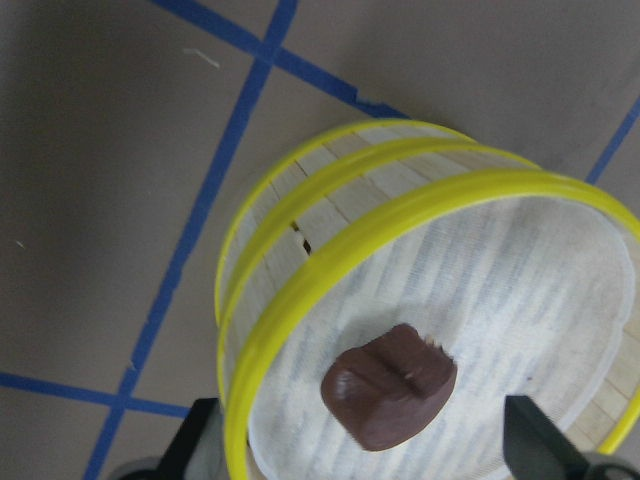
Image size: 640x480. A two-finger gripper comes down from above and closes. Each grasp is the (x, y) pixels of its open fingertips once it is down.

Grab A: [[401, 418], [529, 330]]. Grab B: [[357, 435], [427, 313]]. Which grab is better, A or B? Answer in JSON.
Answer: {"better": "B", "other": "slips"}

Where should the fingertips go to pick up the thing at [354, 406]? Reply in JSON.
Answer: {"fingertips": [[316, 419], [454, 330]]}

